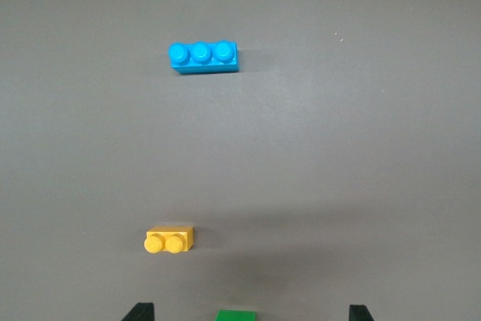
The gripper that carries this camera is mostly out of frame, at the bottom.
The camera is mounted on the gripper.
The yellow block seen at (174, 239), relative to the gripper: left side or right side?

left

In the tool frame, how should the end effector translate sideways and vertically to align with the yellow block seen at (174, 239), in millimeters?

137 to the left, 42 down

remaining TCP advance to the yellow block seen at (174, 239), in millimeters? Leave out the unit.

316

